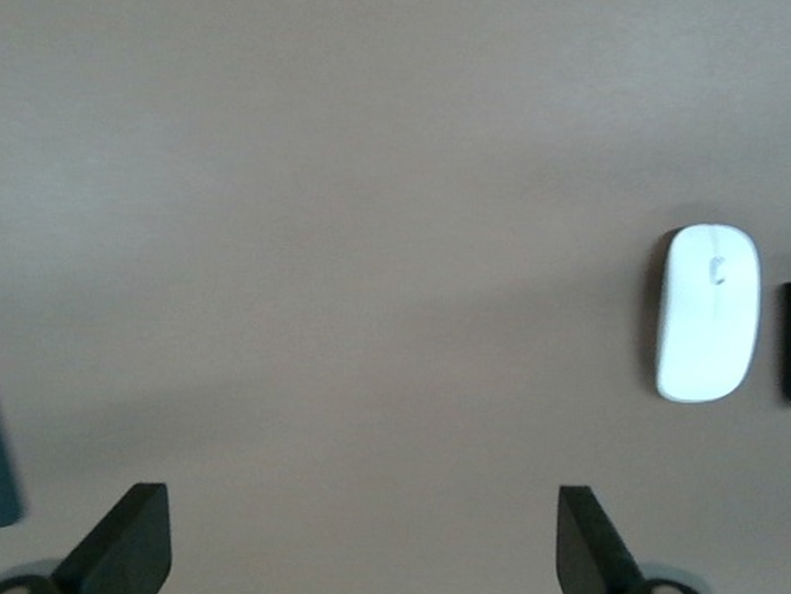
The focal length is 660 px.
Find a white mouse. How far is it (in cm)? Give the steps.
Position in the image: (708, 333)
Edge pixels: (701, 400), (719, 225)
Size in the image = sqrt((719 - 701)^2 + (400 - 225)^2) = 176 px
Actual size ≈ 11.0 cm
Distance = focal length * actual size / size in the image = 660 * 11.0 / 176 = 41.2 cm
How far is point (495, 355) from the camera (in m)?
0.418
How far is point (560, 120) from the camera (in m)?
0.396
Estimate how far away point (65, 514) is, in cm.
41.7
